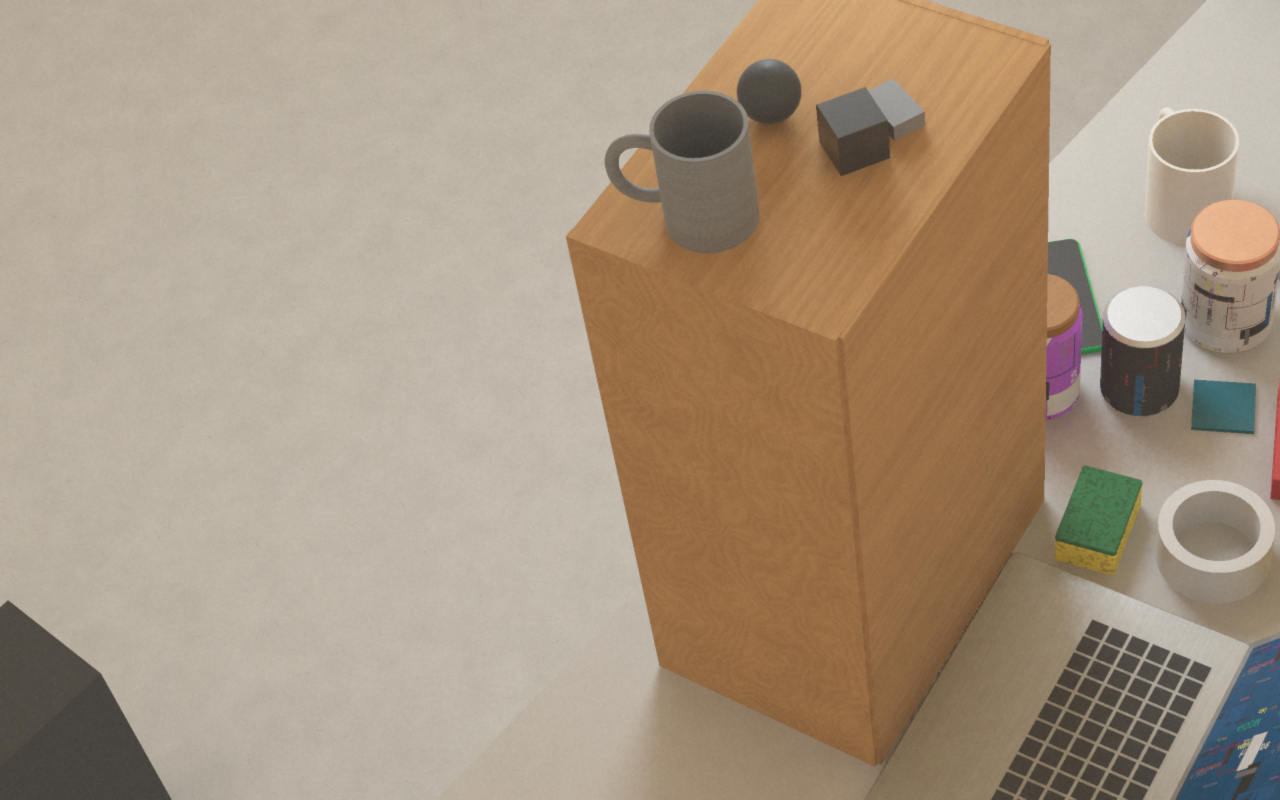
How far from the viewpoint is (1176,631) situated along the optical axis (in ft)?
6.81

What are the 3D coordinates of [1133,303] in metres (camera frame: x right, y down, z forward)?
(0.453, -0.089, 2.185)

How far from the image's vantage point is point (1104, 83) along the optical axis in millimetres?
3752

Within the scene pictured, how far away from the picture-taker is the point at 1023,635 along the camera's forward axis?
6.865 feet

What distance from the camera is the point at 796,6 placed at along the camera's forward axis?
1.81m

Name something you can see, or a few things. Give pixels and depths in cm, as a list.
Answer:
- mug [1188, 169]: 228.6 cm

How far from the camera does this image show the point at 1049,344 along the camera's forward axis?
7.085 feet

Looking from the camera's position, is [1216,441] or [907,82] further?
[1216,441]

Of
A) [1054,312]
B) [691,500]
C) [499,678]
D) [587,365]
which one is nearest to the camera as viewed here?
[691,500]

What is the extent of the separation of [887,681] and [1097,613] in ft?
0.78

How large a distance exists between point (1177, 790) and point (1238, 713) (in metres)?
0.08

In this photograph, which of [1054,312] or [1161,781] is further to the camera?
[1054,312]

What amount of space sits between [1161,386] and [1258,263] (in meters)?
0.14

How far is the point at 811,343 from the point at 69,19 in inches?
112.00

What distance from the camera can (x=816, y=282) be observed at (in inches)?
64.42

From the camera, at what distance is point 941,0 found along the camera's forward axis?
3917 mm

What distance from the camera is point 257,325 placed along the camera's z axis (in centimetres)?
365.3

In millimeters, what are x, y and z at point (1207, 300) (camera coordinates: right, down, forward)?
(530, -93, 2222)
